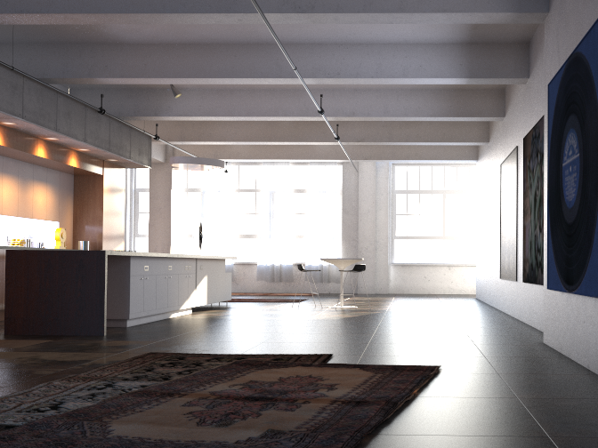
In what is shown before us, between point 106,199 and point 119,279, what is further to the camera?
point 106,199

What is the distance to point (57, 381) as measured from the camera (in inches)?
209

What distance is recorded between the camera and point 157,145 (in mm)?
19867

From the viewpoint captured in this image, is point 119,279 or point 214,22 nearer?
point 214,22

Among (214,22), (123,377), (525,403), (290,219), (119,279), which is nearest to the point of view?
(525,403)

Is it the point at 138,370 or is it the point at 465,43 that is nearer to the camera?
the point at 138,370

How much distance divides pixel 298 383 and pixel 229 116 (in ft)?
32.1

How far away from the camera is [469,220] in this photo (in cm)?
2234

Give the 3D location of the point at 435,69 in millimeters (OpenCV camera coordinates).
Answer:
(1927, -2185, 11068)

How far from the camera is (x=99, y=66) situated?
1176 centimetres

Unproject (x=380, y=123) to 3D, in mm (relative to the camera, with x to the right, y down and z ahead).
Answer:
(1753, -2176, 16959)

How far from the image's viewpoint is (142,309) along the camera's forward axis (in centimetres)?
1074

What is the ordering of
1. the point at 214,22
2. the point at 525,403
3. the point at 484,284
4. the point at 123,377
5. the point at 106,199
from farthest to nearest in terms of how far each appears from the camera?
the point at 484,284
the point at 106,199
the point at 214,22
the point at 123,377
the point at 525,403

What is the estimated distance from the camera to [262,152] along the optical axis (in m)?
20.2

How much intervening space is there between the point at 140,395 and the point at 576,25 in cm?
471

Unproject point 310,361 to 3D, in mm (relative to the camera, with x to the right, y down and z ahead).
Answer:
(94, 1138, 6522)

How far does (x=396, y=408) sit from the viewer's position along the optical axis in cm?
436

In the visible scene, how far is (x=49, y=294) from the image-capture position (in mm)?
9242

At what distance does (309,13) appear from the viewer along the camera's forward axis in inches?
332

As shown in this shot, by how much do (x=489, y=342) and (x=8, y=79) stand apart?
6.96 meters

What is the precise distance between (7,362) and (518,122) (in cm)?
825

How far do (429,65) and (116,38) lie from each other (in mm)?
4409

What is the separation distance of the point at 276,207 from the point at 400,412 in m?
18.7
